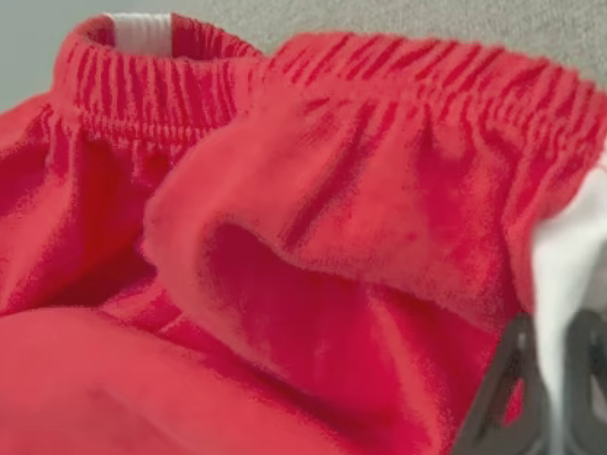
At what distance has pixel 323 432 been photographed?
115 mm

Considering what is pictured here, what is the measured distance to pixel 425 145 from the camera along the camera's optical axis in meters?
0.09

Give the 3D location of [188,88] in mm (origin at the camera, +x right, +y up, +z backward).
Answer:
(-22, 28, -164)

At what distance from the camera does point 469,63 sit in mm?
95

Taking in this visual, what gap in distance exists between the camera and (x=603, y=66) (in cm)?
13.1

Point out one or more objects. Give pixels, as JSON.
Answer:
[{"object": "garment", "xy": [207, 337]}]

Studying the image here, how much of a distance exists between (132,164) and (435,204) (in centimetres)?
9.3

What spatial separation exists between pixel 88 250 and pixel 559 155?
0.12 meters

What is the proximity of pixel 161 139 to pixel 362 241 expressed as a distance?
0.08m

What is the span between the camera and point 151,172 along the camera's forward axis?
167mm

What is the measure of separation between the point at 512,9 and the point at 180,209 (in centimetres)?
9.0

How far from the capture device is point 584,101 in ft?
0.29

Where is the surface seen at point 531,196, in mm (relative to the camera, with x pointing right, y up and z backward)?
(28, 4, -87)

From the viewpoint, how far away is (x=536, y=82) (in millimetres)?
91

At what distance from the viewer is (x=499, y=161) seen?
89mm
